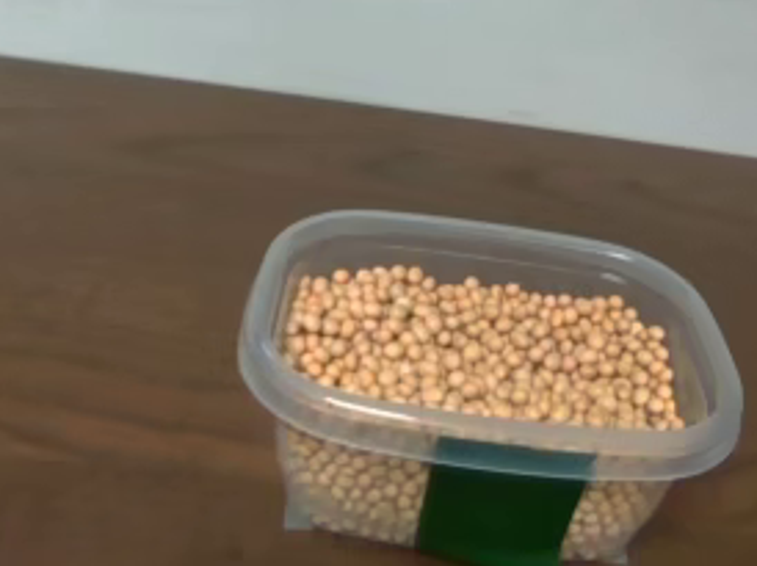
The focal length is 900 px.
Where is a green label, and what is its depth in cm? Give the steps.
Position in the image: (495, 514)
Endpoints: (429, 488), (569, 520)
Apparent size = √((569 - 429)² + (520 - 488)²) = 144 px
Actual size ≈ 4.5 cm
Depth = focal length × actual size / apparent size = 900 × 4.5 / 144 = 28.1 cm
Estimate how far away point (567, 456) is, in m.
0.250
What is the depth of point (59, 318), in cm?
38.3
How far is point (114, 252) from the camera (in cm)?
43.1
